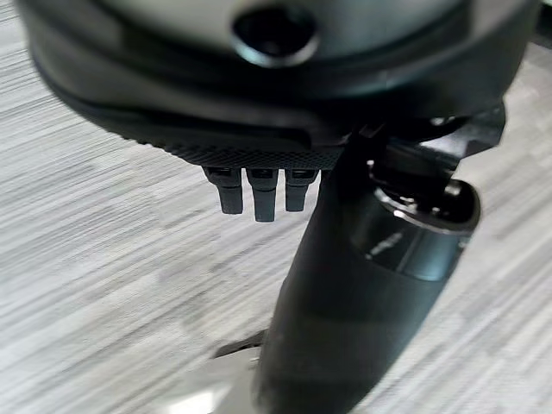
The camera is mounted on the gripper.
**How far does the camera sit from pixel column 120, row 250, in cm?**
~52.6 cm

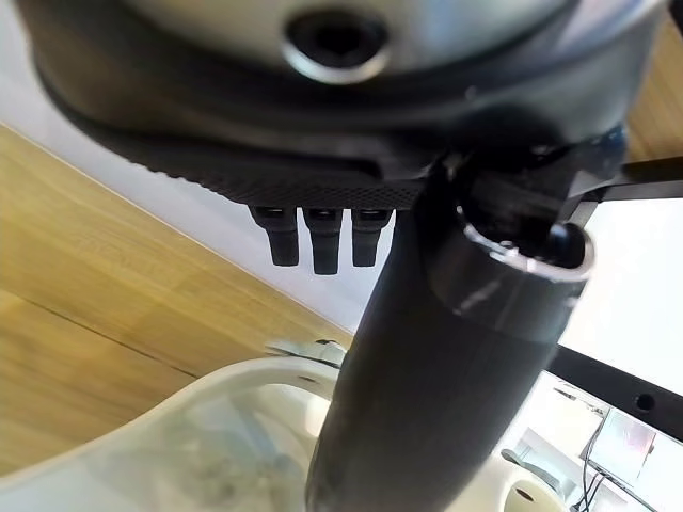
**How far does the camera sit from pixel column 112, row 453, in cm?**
~16.2 cm

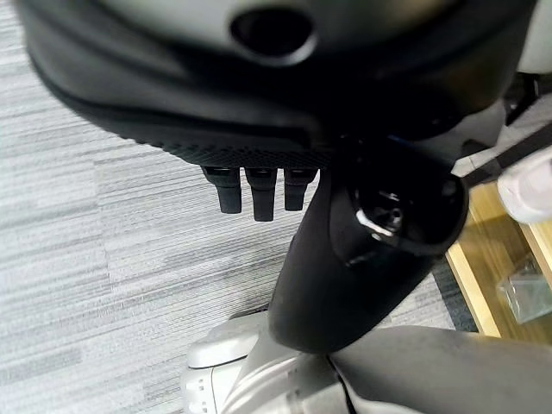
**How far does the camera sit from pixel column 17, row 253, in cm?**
~49.5 cm

